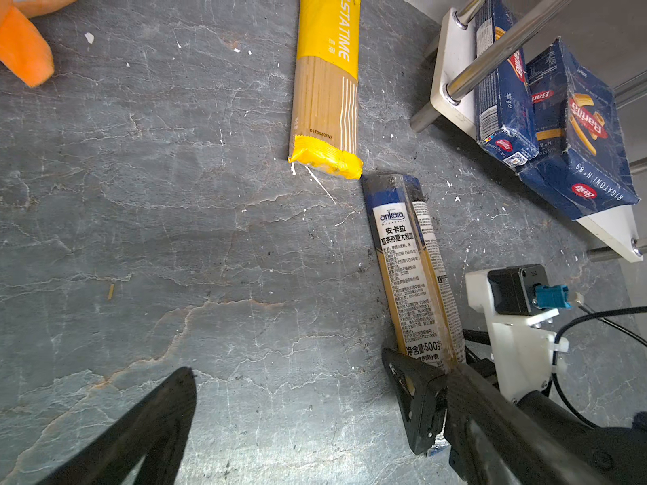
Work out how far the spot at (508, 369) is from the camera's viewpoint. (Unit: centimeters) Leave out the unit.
20.4
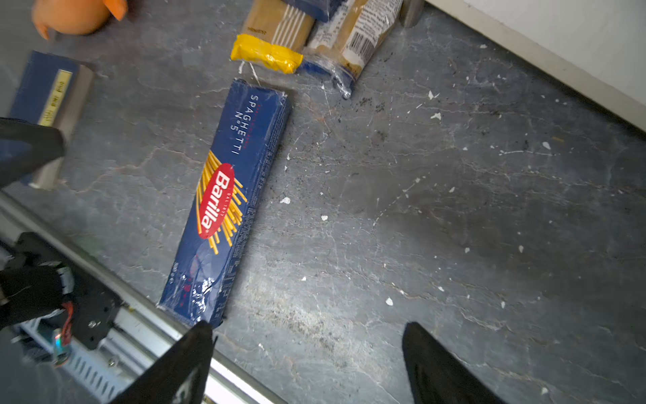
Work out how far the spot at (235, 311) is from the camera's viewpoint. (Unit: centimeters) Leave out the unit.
27.9
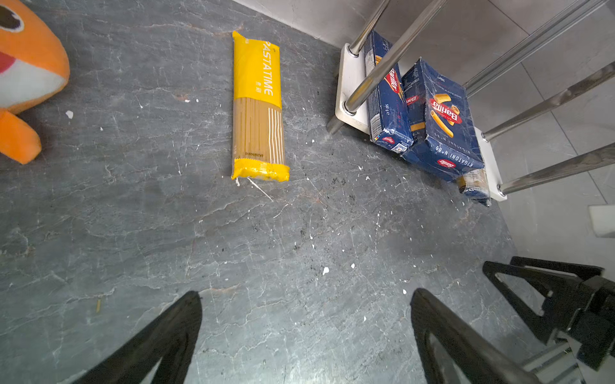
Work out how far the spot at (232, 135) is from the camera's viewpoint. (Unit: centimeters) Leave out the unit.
34.1
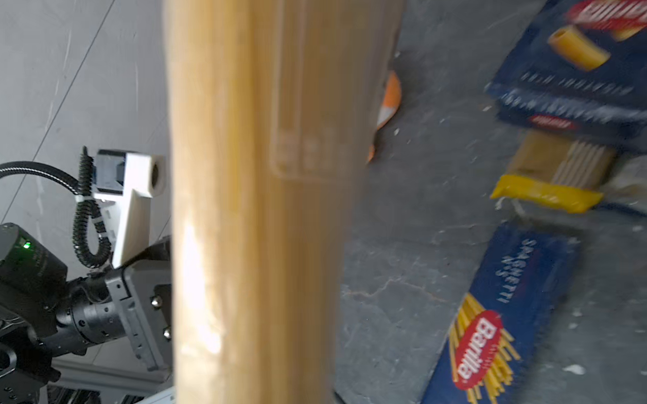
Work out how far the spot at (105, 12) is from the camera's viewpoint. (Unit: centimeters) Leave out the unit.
48.1
